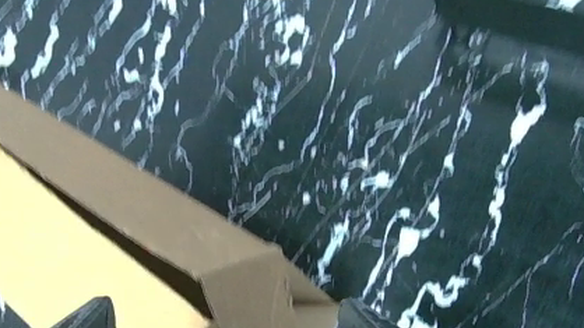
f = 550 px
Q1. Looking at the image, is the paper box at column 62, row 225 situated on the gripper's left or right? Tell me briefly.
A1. Should be left.

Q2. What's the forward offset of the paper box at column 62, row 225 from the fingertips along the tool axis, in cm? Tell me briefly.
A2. Still 8.3 cm.

